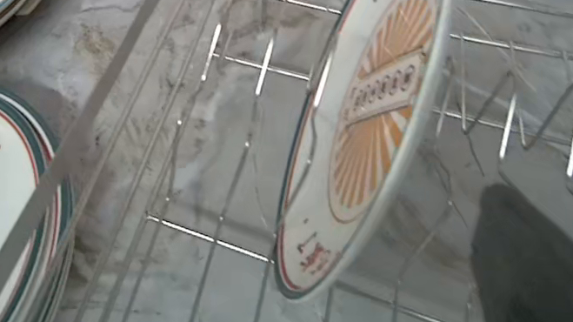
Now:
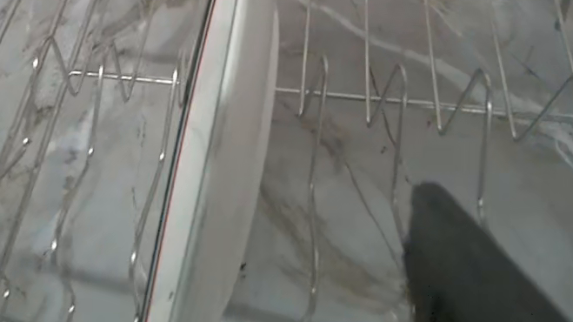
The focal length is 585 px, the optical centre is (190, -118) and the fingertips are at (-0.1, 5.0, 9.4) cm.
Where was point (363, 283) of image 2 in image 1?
[449, 258]
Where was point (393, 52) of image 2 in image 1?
[479, 94]
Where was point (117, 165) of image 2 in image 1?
[239, 136]
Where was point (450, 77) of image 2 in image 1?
[527, 118]
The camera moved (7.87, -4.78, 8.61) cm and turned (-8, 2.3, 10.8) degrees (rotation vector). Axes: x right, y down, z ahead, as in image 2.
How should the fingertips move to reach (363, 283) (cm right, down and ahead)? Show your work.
Same point in image 1: (449, 258)
Lens distortion: small
Without the rotation = (449, 258) rotated by (8, -2.3, -10.8) degrees = (458, 100)
Disparity in y = 100 - 283 = -183 px
Pixels from centre = 100 - (-118) = 218 px
Depth = (focal length * move down - pixels from centre * move ahead) / disparity = (585 * (-4.78) - 218 * 8.61) / (-183) = (-2796.3 - 1876.98) / (-183) = -4673.28 / (-183) = 25.5 cm
Right of the camera ≈ 7.6 cm
Down from the camera ≈ 16.3 cm
From the fingertips = (right, down, depth) - fingertips = (7.6, 16.3, 25.5) - (-0.1, 5.0, 9.4) = (7.7, 11.3, 16.1) cm
Between the fingers? no
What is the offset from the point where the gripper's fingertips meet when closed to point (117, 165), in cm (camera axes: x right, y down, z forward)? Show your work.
Same point in image 1: (239, 136)
Lens distortion: small
Without the rotation = (239, 136) rotated by (8, -2.3, -10.8) degrees = (251, 33)
Disparity in x = 251 - 117 = 134 px
Pixels from centre = 251 - 190 = 61 px
Depth = (focal length * move right - pixels from centre * move ahead) / disparity = (585 * 7.87 - 61 * 8.61) / 134 = (4603.95 - 525.21) / 134 = 4078.74 / 134 = 30.4 cm
Right of the camera ≈ -3.8 cm
Down from the camera ≈ 13.8 cm
From the fingertips = (right, down, depth) - fingertips = (-3.8, 13.8, 30.4) - (-0.1, 5.0, 9.4) = (-3.7, 8.8, 21.0) cm
Between the fingers? no
